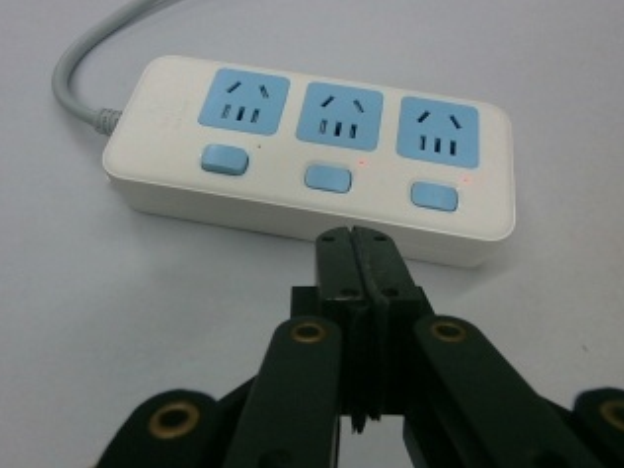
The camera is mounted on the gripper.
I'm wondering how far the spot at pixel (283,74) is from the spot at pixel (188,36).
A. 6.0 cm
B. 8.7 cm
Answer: B
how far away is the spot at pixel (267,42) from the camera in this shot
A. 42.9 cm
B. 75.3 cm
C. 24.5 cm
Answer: C
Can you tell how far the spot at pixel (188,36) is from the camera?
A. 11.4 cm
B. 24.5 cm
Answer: B
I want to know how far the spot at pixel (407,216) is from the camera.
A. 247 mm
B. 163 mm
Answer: B
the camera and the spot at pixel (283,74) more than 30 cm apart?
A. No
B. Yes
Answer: A
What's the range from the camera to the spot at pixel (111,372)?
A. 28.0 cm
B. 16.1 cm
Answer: B
